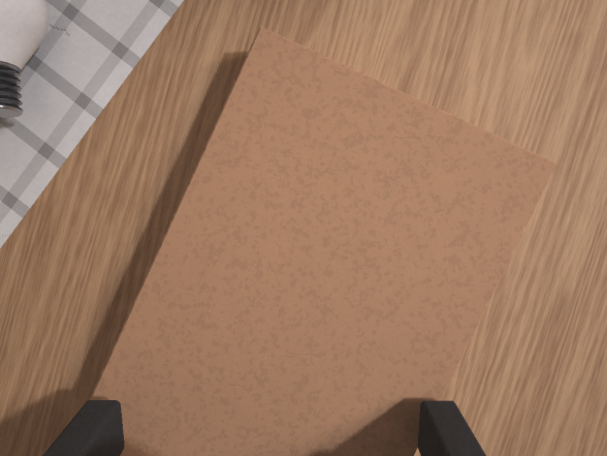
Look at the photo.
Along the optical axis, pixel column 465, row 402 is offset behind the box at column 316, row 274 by 2 centimetres.
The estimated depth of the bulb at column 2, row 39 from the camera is 14 centimetres.
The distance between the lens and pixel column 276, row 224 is 15 centimetres.
